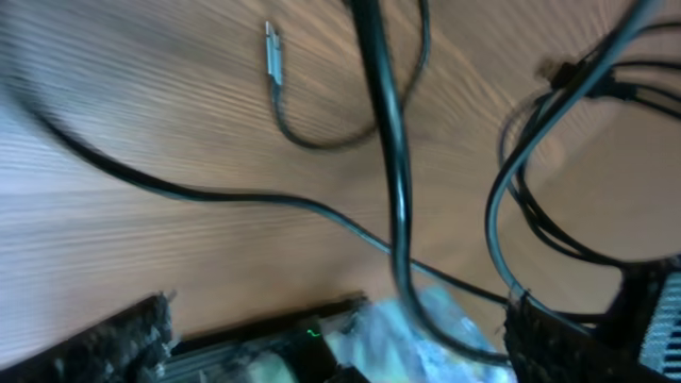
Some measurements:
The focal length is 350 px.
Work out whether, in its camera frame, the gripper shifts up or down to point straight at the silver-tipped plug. up
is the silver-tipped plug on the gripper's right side no
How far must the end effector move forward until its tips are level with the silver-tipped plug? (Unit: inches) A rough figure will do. 5 inches
